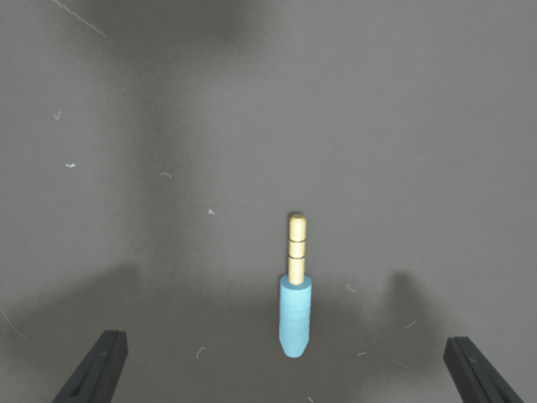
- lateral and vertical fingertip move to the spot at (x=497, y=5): Right 7.1 centimetres, then up 9.4 centimetres
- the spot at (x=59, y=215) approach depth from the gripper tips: 6.0 centimetres
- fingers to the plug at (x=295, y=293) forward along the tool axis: 4.4 centimetres
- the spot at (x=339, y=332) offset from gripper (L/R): Right 2.7 centimetres
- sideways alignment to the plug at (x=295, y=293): Right 0.6 centimetres
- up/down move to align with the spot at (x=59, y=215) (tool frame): Up 1.4 centimetres
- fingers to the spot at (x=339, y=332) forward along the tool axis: 5.6 centimetres
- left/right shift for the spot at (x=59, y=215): Left 9.0 centimetres
